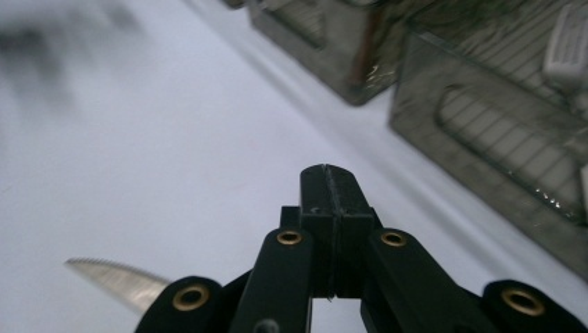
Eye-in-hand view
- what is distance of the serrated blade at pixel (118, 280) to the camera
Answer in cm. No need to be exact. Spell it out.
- seventeen centimetres
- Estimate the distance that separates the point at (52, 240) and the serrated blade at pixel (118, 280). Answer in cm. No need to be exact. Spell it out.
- six centimetres
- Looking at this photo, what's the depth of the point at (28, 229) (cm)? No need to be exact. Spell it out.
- nineteen centimetres
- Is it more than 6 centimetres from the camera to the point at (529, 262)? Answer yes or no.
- yes
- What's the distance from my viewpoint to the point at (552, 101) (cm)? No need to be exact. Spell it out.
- eleven centimetres
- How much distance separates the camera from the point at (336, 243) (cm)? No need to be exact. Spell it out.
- seven centimetres
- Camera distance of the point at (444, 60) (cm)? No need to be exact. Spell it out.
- fourteen centimetres
